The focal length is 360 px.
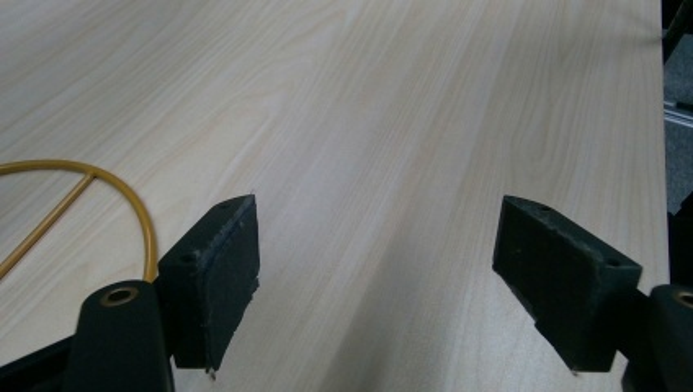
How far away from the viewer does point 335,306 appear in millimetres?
162

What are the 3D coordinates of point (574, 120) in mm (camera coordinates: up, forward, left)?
(49, 226, -146)

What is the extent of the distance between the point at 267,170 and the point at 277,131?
3.0cm

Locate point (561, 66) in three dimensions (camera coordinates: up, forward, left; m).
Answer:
(0.094, 0.254, -0.155)

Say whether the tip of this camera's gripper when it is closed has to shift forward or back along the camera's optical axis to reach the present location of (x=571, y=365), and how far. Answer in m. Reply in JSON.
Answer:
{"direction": "back", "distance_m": 0.039}

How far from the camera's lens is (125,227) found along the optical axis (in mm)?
181

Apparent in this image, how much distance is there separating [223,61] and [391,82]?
0.12 m

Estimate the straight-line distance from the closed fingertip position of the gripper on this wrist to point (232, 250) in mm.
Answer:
47

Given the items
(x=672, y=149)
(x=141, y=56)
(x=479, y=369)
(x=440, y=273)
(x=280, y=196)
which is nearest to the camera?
(x=479, y=369)

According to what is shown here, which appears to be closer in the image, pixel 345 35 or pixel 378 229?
pixel 378 229

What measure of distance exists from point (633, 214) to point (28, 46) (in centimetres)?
41.0

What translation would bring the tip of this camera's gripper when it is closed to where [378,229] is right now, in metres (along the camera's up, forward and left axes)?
(-0.010, 0.070, -0.007)

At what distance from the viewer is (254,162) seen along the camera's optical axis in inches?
8.06

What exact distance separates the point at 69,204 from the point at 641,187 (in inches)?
12.41

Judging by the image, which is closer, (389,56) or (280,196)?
(280,196)

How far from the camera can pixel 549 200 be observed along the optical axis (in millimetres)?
194

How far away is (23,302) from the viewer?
0.528ft

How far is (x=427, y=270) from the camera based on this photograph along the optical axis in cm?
17.2

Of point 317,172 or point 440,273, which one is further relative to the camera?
point 317,172

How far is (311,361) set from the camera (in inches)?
5.90

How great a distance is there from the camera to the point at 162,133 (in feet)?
0.71

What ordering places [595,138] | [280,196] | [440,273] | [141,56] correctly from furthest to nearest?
[141,56] > [595,138] > [280,196] > [440,273]

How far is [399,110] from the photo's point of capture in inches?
8.99

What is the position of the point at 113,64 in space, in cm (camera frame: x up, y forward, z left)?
(9.3, 24.8, 16.5)

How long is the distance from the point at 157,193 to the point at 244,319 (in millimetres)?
88

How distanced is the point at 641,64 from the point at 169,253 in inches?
13.00

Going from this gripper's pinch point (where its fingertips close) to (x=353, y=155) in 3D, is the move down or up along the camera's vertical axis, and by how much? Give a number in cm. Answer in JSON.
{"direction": "up", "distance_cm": 3.1}
